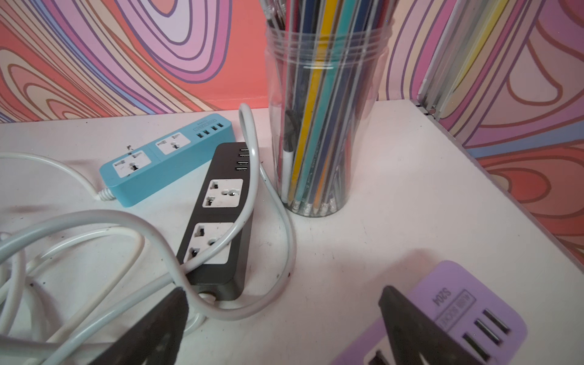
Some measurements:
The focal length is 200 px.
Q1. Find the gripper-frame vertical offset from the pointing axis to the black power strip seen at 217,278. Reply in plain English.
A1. In the gripper's own frame, the vertical correction needed to align with the black power strip seen at 217,278 is 33 millimeters down.

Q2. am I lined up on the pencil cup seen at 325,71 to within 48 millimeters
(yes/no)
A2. no

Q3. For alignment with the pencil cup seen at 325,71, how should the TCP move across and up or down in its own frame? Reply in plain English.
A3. The in-plane displacement from the gripper axis to the pencil cup seen at 325,71 amounts to 24 millimeters right and 88 millimeters up.

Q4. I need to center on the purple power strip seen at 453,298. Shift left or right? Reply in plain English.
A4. Aligning the TCP with the purple power strip seen at 453,298 requires a shift to the right.

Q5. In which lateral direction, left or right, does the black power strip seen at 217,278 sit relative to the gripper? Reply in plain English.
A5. To grasp the black power strip seen at 217,278, the jaws have to slide left.

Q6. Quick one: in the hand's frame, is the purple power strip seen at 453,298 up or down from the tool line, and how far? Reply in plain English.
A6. The gripper's vertical error to the purple power strip seen at 453,298, expressed in its own frame, is 29 millimeters down.

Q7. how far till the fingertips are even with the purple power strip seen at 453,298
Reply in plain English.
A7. Only counting the approach direction, the purple power strip seen at 453,298 is forward of the fingertip plane by 22 millimeters.

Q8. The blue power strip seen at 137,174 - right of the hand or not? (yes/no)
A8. no

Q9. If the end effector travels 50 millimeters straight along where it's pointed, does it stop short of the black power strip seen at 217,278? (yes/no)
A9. no

